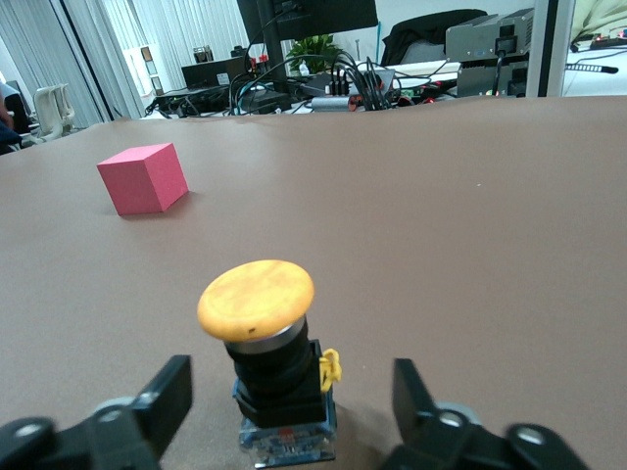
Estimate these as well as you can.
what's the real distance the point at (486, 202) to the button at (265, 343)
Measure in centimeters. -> 25.5 centimeters
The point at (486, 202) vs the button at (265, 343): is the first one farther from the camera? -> yes
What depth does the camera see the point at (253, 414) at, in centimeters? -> 13.1 centimeters
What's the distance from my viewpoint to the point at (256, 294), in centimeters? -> 11.7 centimeters
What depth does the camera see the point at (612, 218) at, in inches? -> 10.1 inches
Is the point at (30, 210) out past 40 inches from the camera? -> no
